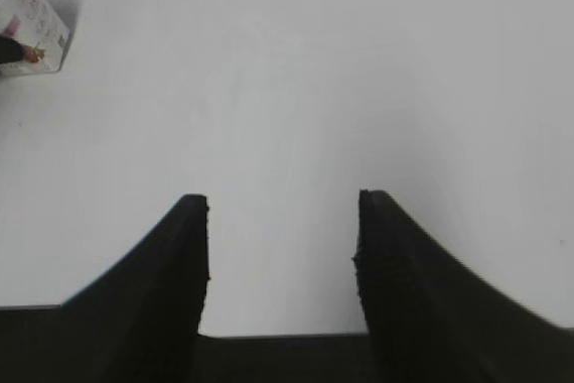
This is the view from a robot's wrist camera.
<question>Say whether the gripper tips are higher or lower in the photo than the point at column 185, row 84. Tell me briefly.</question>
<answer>In the photo, the gripper tips appear lower than the point at column 185, row 84.</answer>
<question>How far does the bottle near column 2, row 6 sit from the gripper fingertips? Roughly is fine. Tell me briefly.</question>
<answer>From the end effector fingertips to the bottle near column 2, row 6 it is 38 centimeters.</answer>
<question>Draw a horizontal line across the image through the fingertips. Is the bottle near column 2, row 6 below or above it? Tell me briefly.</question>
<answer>In the image, the bottle near column 2, row 6 is above the fingertips.</answer>
